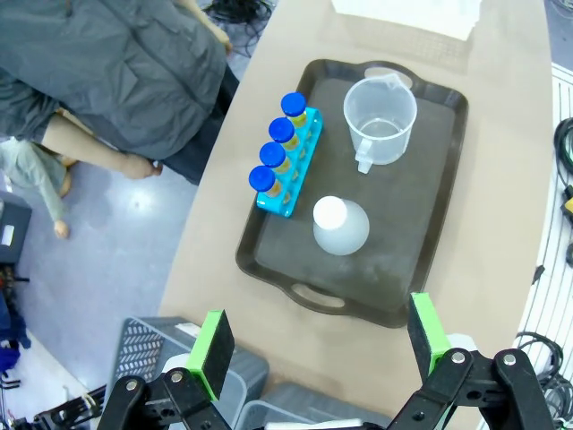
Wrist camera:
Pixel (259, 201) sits 18.9 inches from the camera.
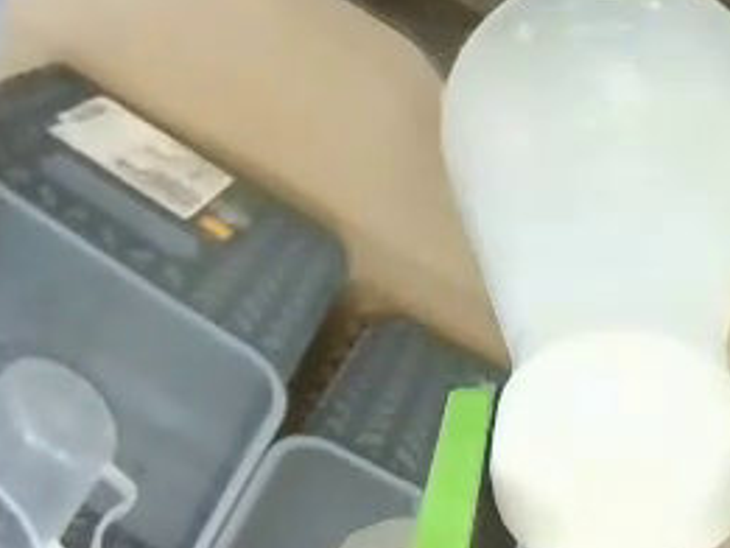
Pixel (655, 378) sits 5.1 inches from the camera.
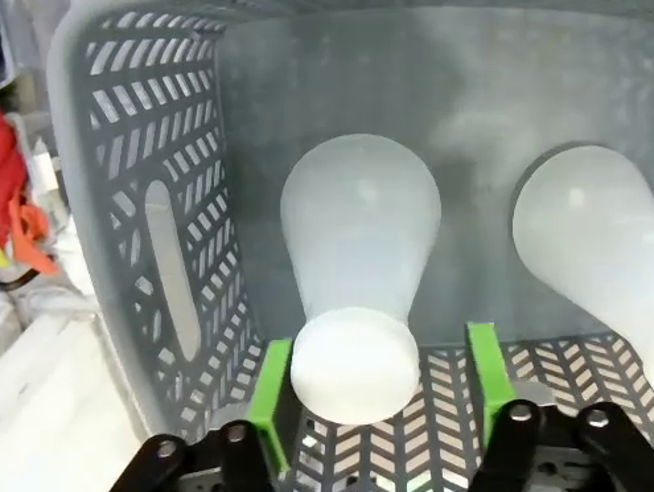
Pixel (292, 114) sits 9.5 inches from the camera.
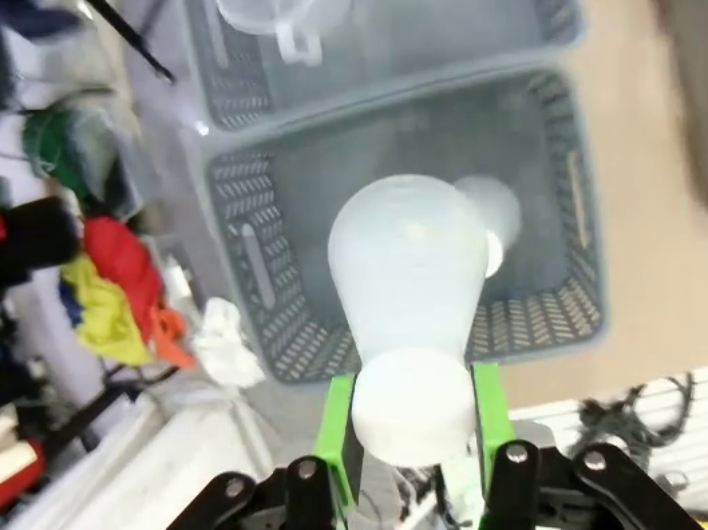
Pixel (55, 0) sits 53.5 inches from the camera.
